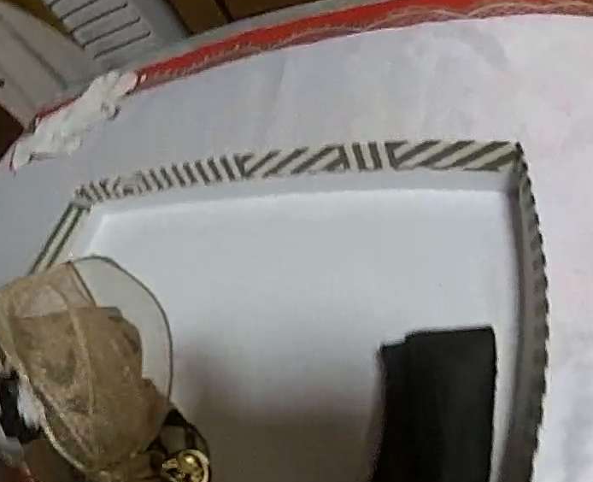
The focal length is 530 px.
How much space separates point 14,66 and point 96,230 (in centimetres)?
81.9

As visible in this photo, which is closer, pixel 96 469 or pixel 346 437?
pixel 96 469

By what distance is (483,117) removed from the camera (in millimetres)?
361

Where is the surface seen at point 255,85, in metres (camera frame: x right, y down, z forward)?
(-0.030, -0.151, 0.493)

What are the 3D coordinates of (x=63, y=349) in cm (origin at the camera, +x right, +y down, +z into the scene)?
(-5.1, 2.3, 10.6)

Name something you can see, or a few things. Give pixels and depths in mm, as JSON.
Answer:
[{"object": "tray", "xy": [313, 156], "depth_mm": 328}, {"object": "olive-gold ribbon bow", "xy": [81, 358], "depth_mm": 106}]

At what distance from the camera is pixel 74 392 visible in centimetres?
10.3

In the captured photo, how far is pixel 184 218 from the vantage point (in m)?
0.377

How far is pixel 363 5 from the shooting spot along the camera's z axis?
1.813ft

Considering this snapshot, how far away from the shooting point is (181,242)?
36.0cm

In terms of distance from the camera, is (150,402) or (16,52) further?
(16,52)

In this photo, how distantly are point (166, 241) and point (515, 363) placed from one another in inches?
9.66

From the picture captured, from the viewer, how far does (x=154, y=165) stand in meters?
0.454

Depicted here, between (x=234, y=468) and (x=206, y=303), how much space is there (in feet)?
0.362

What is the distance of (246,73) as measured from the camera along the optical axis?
0.516 meters

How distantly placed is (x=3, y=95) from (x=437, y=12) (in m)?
0.956

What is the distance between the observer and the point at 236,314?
11.76 inches
